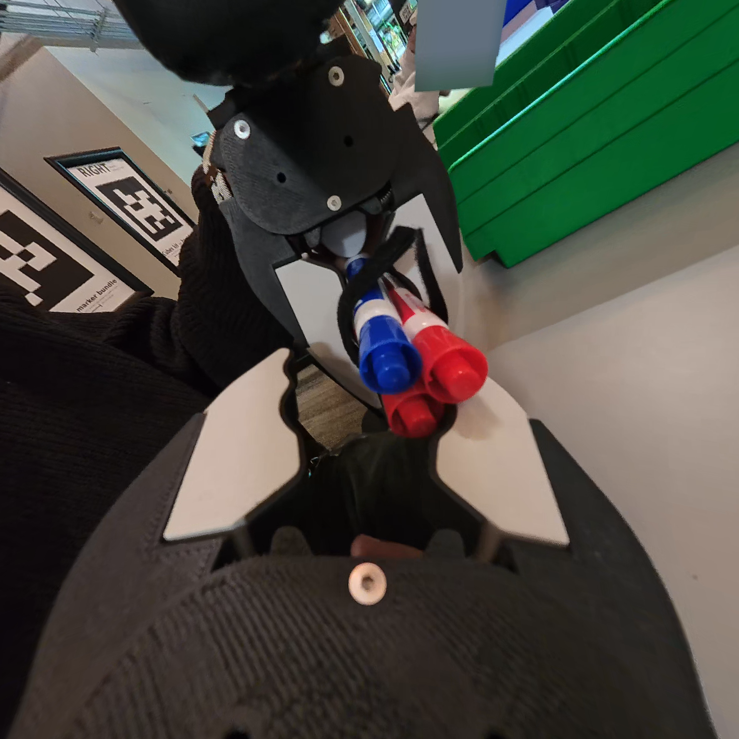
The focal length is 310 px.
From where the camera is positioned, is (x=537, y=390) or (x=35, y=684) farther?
(x=537, y=390)

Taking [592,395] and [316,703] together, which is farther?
[592,395]

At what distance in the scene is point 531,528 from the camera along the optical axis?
63 mm

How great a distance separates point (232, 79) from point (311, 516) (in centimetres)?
29.6

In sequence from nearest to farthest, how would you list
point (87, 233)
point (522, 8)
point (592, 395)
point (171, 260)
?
point (592, 395)
point (171, 260)
point (522, 8)
point (87, 233)

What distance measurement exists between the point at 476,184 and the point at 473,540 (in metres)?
0.234

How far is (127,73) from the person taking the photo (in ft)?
10.847

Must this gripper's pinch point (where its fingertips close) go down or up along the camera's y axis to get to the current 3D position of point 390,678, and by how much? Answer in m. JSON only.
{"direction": "down", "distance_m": 0.048}

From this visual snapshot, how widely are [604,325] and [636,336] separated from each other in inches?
0.74

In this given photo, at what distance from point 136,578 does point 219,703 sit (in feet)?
0.088

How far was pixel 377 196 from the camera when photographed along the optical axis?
0.451 ft

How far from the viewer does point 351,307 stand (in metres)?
0.122

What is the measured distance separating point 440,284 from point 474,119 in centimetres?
31.7

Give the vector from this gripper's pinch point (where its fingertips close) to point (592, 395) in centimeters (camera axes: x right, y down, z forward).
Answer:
(11.8, 2.1, 1.7)

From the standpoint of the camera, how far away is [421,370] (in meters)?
0.091

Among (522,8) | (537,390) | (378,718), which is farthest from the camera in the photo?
(522,8)

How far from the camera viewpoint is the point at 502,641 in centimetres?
4.5

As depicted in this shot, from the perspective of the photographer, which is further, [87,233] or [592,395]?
[87,233]

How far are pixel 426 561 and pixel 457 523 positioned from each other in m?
0.020

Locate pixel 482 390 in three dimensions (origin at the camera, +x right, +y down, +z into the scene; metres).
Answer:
(0.038, 0.007, 0.104)

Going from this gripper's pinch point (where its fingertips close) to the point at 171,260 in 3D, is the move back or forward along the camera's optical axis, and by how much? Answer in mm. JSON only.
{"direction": "forward", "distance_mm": 651}

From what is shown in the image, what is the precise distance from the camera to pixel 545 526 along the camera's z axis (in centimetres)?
6.3

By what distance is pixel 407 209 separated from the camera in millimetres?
140

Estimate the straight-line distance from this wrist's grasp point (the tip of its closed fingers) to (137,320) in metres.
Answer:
0.286

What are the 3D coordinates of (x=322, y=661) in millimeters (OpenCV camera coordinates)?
(-6, 40, 42)

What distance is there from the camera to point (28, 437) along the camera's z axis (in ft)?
0.715

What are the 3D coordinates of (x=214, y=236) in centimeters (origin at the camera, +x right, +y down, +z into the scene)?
(-12.1, -10.3, 24.1)
